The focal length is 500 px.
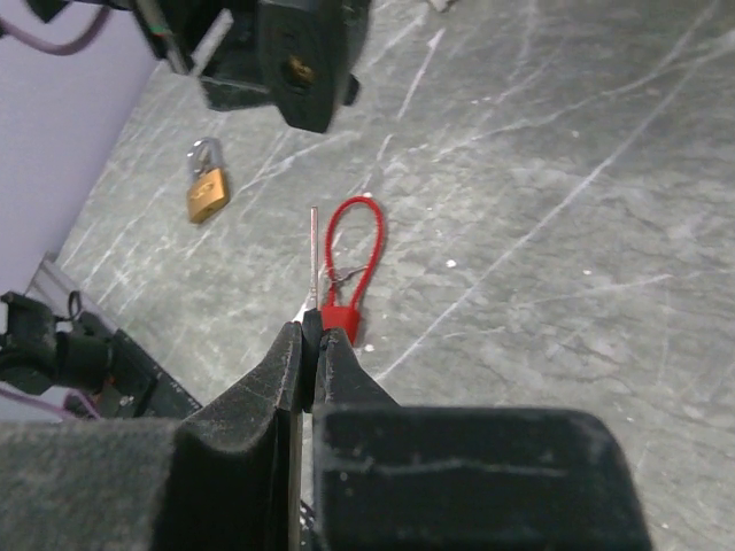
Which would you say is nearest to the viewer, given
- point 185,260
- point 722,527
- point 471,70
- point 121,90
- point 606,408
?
point 722,527

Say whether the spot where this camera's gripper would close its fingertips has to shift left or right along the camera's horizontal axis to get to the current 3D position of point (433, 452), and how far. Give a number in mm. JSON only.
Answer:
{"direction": "right", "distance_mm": 19}

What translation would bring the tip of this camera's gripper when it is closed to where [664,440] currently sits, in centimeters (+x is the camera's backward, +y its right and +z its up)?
(-14.4, 18.4, -7.6)

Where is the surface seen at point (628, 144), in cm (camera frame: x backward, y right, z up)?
(-35.4, 18.0, 9.1)

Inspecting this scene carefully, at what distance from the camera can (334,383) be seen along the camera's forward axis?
9.6cm

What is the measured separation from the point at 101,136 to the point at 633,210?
754 millimetres

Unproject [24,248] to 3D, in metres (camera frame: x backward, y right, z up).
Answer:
(-0.735, -0.530, 0.042)

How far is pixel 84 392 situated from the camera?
0.56 m

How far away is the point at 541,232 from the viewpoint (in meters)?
0.37

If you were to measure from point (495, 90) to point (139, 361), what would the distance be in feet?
1.52

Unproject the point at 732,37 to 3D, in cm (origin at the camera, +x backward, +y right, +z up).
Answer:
(-34.0, 24.1, 15.8)

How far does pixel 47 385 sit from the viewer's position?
50.3cm

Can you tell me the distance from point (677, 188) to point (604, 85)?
99 millimetres

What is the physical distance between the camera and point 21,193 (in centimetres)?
70.4

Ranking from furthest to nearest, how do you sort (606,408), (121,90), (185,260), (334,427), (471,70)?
(121,90) → (185,260) → (471,70) → (606,408) → (334,427)

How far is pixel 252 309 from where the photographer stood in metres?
0.49

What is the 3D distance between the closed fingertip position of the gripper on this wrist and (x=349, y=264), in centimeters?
29.9

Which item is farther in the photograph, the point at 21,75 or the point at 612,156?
the point at 21,75

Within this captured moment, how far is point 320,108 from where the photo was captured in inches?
7.50

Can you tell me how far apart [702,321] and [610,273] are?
0.06 m

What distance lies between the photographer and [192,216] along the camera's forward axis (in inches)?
22.38

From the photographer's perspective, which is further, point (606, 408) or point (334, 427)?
point (606, 408)

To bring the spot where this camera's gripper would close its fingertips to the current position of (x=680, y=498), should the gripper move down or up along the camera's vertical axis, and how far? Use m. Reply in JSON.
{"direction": "down", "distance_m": 0.104}

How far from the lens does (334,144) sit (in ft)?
1.65

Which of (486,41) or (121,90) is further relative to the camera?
(121,90)

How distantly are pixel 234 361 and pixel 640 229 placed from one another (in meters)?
0.36

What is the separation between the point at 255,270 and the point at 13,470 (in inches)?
19.18
